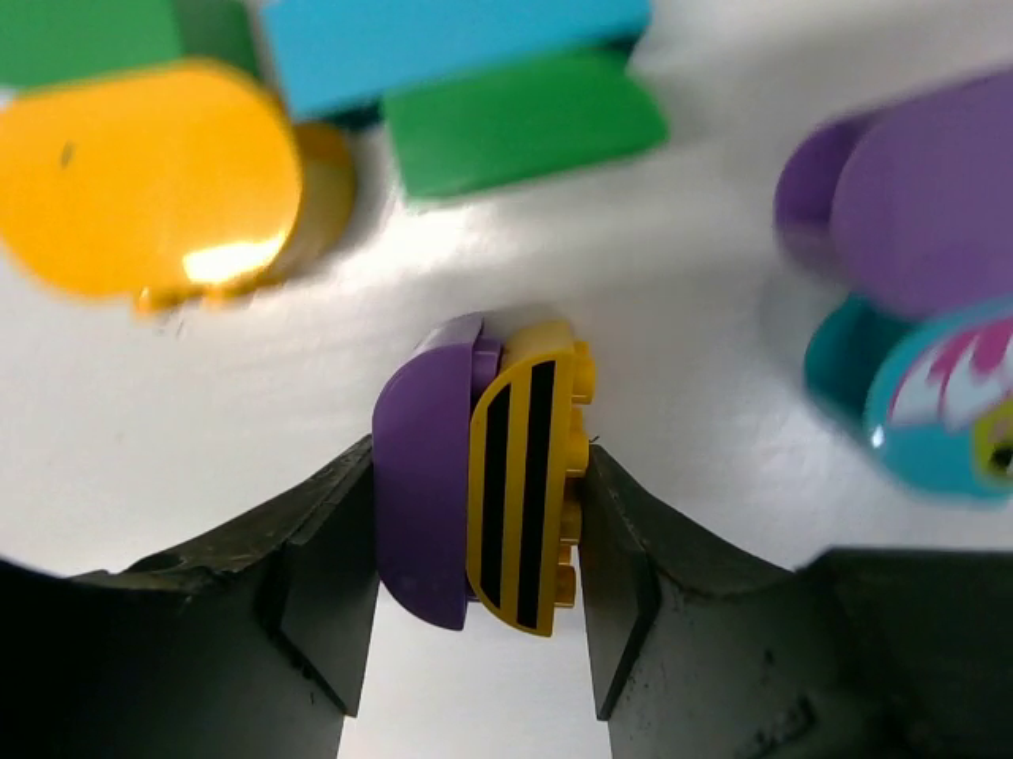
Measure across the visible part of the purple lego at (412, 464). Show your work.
Real span ≈ 1.9 cm
Edges: (374, 460), (468, 472)
Apparent span = √((468 − 374)² + (472 − 460)²) = 95 px
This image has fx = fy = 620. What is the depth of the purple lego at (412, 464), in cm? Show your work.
Distance from the camera = focal length × real span ÷ apparent span = 620 × 1.9 ÷ 95 = 12.4 cm
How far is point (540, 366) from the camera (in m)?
0.116
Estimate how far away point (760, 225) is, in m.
0.138
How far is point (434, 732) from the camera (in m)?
0.186
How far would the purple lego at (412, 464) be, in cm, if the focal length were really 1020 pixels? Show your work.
Distance from the camera = focal length × real span ÷ apparent span = 1020 × 1.9 ÷ 95 = 20.4 cm
